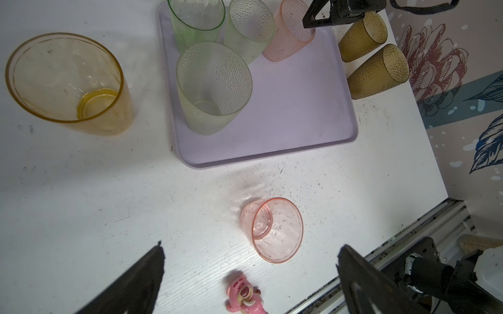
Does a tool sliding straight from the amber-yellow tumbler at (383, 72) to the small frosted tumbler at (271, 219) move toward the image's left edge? Yes
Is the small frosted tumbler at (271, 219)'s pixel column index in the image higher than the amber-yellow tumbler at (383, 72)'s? No
